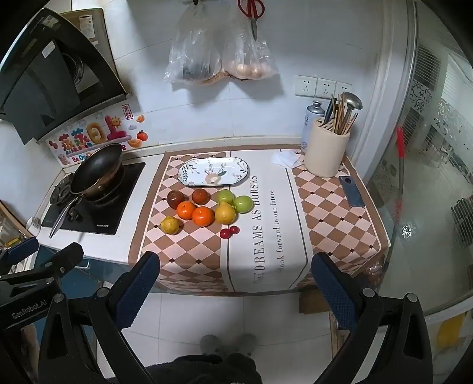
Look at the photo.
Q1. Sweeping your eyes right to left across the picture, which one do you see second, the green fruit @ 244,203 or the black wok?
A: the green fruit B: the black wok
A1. B

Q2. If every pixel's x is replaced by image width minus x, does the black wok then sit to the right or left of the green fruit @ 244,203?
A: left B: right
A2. B

